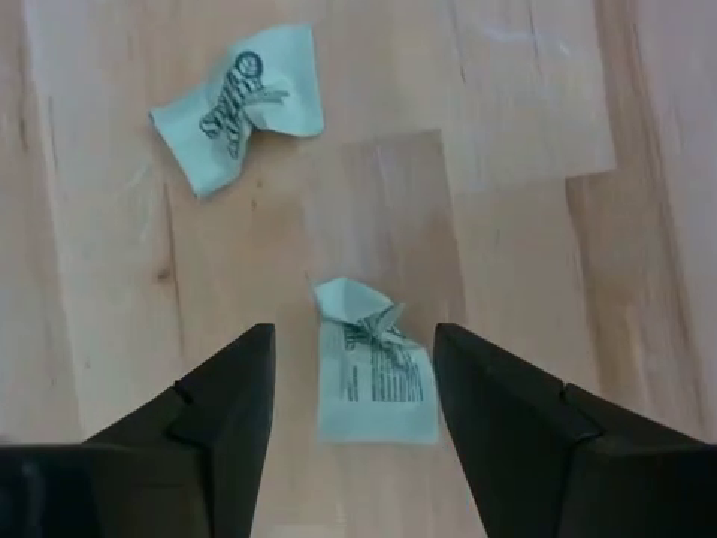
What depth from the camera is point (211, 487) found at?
6.1 centimetres

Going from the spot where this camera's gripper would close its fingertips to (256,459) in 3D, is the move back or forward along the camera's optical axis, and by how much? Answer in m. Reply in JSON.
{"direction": "back", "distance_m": 0.024}

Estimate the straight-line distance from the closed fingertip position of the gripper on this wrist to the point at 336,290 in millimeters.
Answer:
38

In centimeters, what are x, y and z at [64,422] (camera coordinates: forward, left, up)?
(16.5, 10.5, -5.5)

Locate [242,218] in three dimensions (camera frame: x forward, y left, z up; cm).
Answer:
(15.1, 3.7, 1.6)

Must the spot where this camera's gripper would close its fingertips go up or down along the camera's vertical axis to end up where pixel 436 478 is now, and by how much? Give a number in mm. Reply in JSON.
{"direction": "down", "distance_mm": 45}

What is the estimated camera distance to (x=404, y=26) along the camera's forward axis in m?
0.139

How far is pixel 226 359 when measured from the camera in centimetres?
8.4

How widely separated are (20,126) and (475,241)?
15.9 centimetres

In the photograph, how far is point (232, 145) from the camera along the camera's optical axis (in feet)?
0.481

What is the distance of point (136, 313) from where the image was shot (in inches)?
6.24

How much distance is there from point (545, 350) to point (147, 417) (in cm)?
11.4

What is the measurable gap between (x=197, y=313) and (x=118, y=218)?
0.138 ft

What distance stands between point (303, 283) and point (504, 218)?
0.062m

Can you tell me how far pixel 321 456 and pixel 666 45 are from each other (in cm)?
14.9

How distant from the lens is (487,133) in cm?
13.9

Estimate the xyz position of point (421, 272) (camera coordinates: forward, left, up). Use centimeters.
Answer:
(14.5, -1.8, -0.1)

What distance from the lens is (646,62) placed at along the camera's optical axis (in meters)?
0.131

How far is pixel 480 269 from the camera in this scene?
14.3 cm

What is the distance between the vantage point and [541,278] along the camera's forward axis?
141mm

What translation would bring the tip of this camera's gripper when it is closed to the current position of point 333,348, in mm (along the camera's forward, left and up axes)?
(36, 9, -6)

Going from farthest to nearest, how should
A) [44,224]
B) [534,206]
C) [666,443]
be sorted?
1. [44,224]
2. [534,206]
3. [666,443]

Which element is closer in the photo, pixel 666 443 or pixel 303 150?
pixel 666 443

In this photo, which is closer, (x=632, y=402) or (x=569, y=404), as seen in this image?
(x=569, y=404)

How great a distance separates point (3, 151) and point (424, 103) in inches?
5.79

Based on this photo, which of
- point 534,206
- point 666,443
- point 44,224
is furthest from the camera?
point 44,224

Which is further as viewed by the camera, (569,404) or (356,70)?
(356,70)
